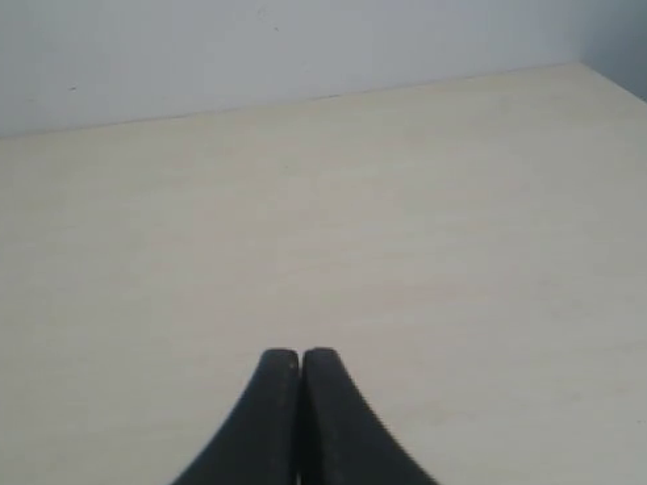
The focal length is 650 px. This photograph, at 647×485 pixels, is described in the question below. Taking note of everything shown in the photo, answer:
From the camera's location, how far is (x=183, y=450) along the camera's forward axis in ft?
1.04

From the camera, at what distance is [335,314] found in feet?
1.28

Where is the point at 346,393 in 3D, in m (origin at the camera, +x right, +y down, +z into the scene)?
(0.003, 0.023, 0.099)

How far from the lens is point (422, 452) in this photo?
1.017 ft

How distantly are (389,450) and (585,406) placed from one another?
0.903ft

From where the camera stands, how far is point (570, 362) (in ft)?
1.15

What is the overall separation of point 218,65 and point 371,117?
0.15m

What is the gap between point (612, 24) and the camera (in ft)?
2.15

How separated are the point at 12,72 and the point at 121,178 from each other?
0.16 m

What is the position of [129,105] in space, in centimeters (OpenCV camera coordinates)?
(-19.0, -13.4, 62.4)

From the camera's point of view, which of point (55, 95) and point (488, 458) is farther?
point (55, 95)

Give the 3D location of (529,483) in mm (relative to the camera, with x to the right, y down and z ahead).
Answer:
(90, 106, 296)

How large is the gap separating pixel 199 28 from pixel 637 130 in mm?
390

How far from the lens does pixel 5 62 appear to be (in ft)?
1.91

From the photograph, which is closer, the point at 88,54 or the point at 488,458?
the point at 488,458

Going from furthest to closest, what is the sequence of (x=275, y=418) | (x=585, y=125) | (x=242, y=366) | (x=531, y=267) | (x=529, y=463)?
1. (x=585, y=125)
2. (x=531, y=267)
3. (x=242, y=366)
4. (x=529, y=463)
5. (x=275, y=418)

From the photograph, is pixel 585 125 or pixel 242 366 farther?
pixel 585 125

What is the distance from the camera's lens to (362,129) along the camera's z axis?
58.7cm

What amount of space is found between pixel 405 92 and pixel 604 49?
210 millimetres

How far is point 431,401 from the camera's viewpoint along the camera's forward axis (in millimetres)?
334

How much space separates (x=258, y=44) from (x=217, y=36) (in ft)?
0.13

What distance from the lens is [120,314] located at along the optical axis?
401 mm

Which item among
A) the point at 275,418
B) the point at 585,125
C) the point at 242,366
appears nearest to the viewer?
the point at 275,418
